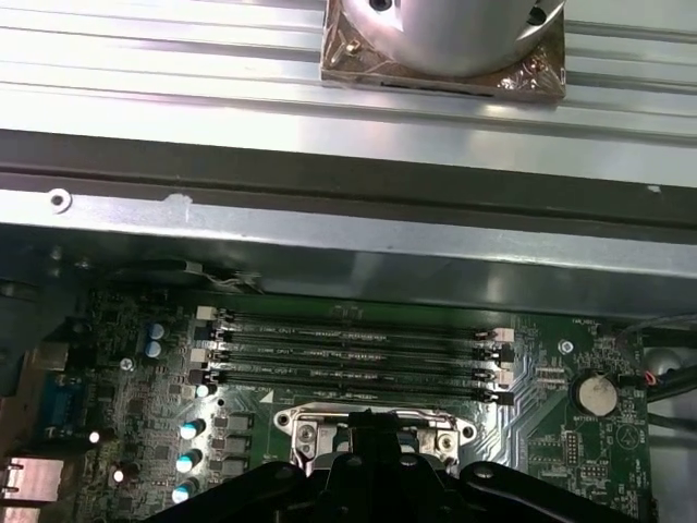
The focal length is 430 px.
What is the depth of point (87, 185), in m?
0.084
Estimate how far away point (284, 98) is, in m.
0.274
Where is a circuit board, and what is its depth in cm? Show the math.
Position in the image: (286, 351)
Edges: (81, 405), (646, 403)
Size in the image = √((646 − 81)² + (405 − 403)²) = 565 px
Actual size ≈ 29.8 cm
Depth = focal length × actual size ÷ size in the image = 430 × 29.8 ÷ 565 = 22.7 cm
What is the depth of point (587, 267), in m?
0.085
